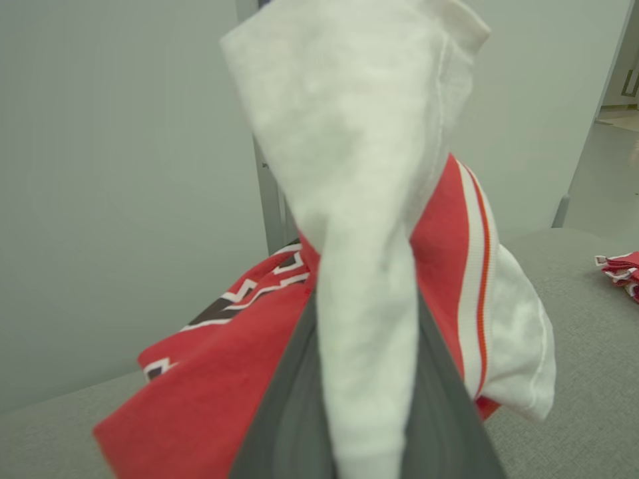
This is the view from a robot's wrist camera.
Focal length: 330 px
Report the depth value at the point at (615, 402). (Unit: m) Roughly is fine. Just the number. 0.27
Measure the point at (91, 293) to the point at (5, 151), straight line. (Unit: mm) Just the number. 240
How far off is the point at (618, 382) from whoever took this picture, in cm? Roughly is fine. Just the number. 29
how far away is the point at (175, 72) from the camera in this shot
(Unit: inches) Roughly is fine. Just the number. 18
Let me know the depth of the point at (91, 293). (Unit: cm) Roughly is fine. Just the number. 57
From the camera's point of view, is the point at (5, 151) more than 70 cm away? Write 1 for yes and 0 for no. 0
